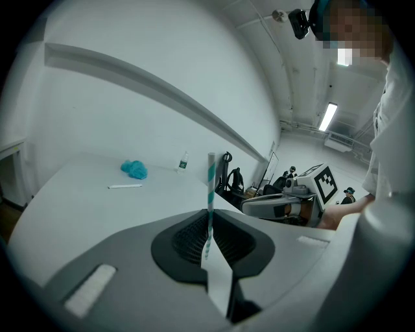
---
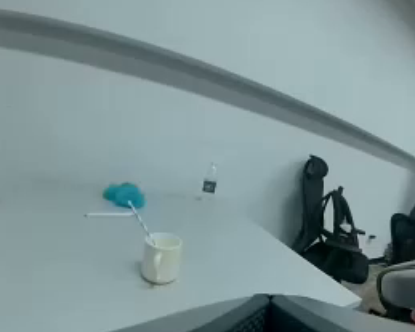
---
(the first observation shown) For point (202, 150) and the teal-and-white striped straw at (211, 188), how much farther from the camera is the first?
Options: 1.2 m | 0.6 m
1.2 m

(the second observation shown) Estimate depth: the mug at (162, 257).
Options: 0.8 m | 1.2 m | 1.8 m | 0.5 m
0.5 m

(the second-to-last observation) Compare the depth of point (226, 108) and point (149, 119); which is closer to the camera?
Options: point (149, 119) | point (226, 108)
point (149, 119)

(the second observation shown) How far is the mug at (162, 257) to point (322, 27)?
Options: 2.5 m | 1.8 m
1.8 m

